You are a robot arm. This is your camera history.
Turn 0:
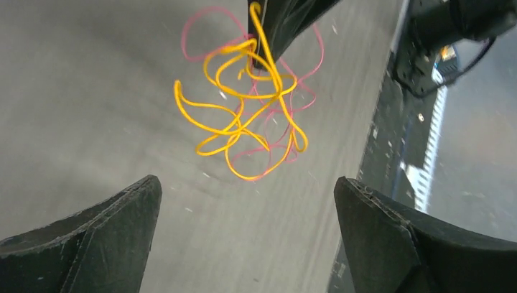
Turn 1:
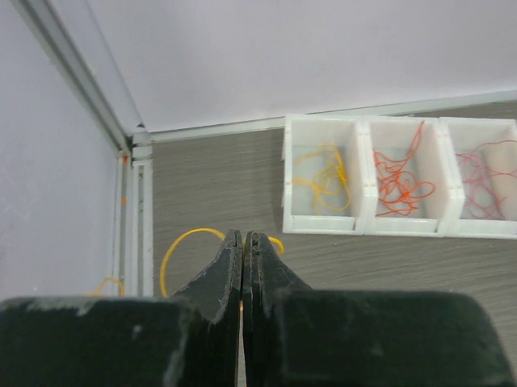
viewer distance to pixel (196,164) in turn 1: 608 mm
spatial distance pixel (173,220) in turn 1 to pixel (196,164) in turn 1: 109 mm
